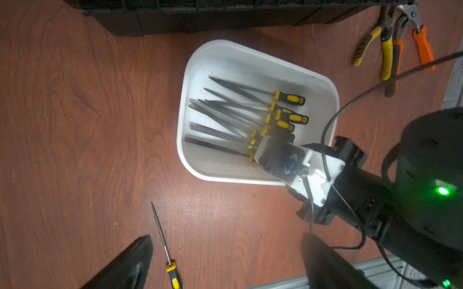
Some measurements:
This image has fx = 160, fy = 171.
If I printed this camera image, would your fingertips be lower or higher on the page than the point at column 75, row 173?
Lower
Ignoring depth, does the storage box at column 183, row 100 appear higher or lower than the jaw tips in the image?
Higher
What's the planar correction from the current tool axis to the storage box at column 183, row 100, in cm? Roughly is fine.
Left 5 cm, up 5 cm
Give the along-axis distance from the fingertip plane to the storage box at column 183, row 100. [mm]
133 mm
